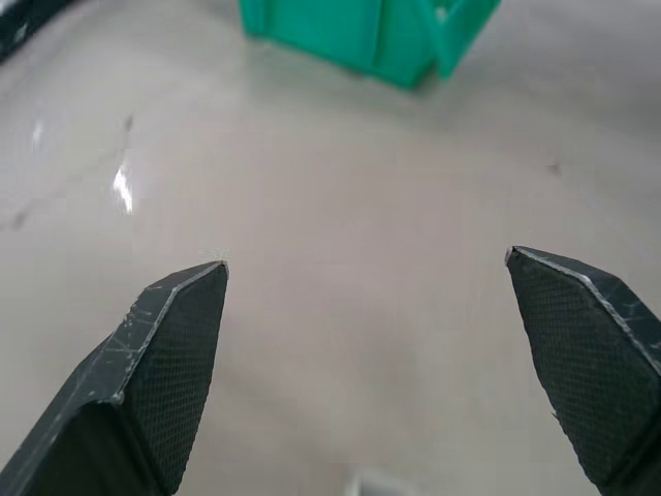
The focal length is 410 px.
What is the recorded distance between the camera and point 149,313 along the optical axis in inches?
2.68

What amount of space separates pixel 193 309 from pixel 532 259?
2.82 inches

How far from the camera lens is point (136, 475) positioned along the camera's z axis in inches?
2.43

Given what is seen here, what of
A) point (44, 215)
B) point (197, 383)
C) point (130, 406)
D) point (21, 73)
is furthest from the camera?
point (21, 73)

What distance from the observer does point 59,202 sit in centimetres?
21.0

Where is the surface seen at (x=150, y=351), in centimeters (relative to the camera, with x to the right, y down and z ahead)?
(-2.8, 1.6, 6.3)

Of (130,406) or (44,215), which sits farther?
(44,215)

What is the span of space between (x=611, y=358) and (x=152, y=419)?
0.240 ft

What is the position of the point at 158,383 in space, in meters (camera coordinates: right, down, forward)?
(-0.027, 0.021, 0.064)

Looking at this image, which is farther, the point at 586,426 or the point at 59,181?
the point at 59,181

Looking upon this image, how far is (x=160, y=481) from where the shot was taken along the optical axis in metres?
0.065

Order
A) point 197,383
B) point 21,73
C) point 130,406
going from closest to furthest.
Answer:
point 130,406
point 197,383
point 21,73

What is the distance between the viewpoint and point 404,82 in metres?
0.274

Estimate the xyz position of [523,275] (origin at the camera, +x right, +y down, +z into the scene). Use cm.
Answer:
(4.4, 0.6, 9.3)

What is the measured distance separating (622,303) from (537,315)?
2.2cm

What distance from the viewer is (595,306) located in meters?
0.069

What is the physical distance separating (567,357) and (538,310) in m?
0.012

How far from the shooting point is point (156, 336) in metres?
0.065

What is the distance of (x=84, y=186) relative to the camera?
21.8 centimetres

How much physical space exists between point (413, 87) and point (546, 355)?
0.233m

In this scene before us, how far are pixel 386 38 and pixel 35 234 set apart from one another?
22.8cm

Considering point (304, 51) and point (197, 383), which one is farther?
point (304, 51)

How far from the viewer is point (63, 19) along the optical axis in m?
0.321
